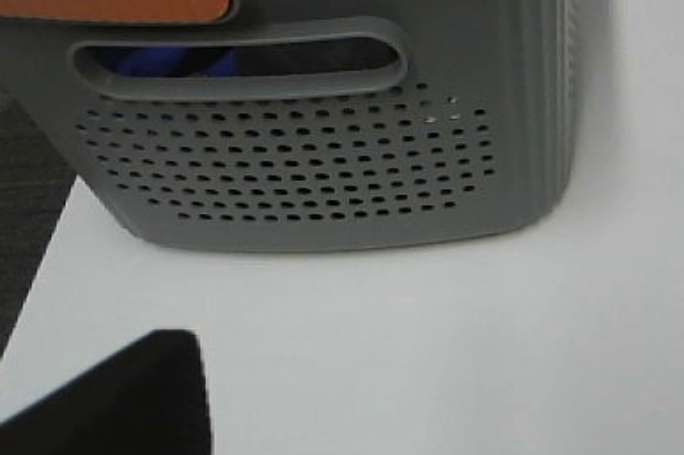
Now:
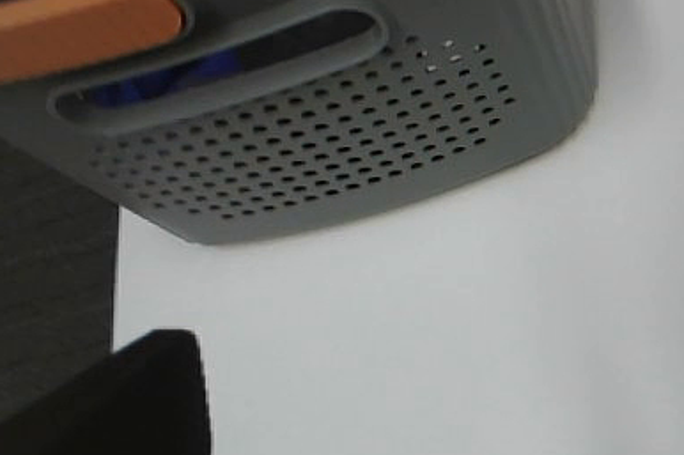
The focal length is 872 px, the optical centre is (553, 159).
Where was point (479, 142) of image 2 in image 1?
[448, 205]
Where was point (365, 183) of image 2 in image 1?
[329, 216]
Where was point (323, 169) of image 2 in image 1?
[295, 190]
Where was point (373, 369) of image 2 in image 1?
[284, 401]
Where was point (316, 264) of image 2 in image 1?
[254, 288]
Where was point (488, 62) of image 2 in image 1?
[481, 128]
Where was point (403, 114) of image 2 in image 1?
[389, 156]
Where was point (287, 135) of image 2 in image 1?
[275, 147]
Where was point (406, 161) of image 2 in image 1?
[375, 205]
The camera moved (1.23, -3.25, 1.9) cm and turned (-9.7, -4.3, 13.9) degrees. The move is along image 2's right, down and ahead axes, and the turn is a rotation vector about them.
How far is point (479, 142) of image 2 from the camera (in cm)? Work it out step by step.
In image 1: (448, 205)
Lens distortion: small
With the camera's turn undone = (448, 205) rotated by (9.7, 4.3, -13.9) degrees = (509, 74)
Parallax in y = 74 - 142 = -68 px
Pixels from centre = 74 - 159 = -85 px
Depth = (focal length * move down - pixels from centre * move ahead) / parallax = (872 * (-3.25) - (-85) * 1.9) / (-68) = (-2834 - (-161.5)) / (-68) = -2672.5 / (-68) = 39.3 cm
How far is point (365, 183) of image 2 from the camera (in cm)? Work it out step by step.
In image 1: (329, 216)
Lens distortion: small
With the camera's turn undone = (329, 216) rotated by (9.7, 4.3, -13.9) degrees = (399, 113)
Parallax in y = 113 - 183 = -70 px
Pixels from centre = 113 - 159 = -46 px
Depth = (focal length * move down - pixels from centre * move ahead) / parallax = (872 * (-3.25) - (-46) * 1.9) / (-70) = (-2834 - (-87.4)) / (-70) = -2746.6 / (-70) = 39.2 cm
